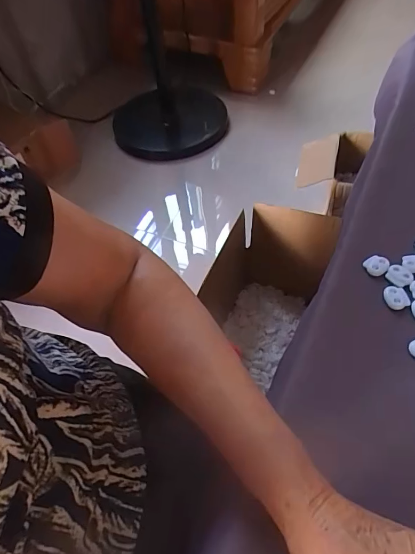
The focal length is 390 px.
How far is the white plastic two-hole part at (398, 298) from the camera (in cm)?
33.7
